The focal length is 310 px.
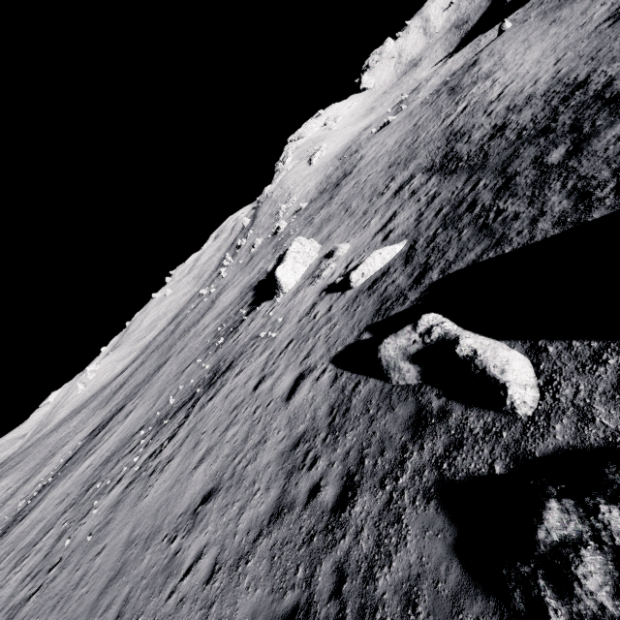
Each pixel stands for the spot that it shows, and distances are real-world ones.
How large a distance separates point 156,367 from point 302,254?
27.8m

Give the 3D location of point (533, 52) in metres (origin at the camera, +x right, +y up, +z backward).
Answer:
(17.56, 20.22, -24.38)

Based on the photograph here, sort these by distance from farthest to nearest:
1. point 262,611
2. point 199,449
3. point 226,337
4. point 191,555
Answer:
point 226,337
point 199,449
point 191,555
point 262,611

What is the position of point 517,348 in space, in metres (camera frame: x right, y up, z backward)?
(3.95, -0.73, -5.89)

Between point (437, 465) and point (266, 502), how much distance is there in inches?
189

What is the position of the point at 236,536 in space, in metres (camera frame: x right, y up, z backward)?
(-1.85, -5.73, -7.85)

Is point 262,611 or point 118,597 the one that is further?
point 118,597

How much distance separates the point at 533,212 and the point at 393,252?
5.83 meters

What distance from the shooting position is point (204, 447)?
42.9ft

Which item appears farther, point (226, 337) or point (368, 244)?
point (226, 337)

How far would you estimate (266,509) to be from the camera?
25.7 feet

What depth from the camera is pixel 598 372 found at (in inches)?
181

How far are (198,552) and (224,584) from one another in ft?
6.07

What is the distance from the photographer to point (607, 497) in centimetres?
343

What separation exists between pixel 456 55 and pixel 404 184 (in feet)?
212

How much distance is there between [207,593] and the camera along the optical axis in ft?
23.4

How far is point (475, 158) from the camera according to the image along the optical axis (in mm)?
15969

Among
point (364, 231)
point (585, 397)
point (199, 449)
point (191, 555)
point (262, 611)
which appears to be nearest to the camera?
point (585, 397)

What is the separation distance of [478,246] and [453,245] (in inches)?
49.5

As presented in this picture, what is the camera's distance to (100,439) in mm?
29922

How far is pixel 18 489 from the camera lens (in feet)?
129

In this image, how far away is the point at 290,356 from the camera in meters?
14.0
